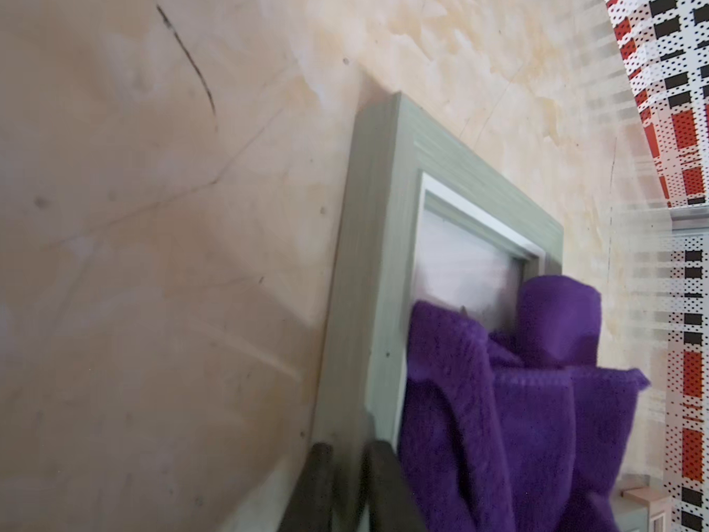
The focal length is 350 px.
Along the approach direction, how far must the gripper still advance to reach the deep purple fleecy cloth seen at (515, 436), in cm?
Looks like 2.0 cm.
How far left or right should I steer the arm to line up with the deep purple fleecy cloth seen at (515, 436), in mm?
Roughly 58 mm right for the deep purple fleecy cloth seen at (515, 436).
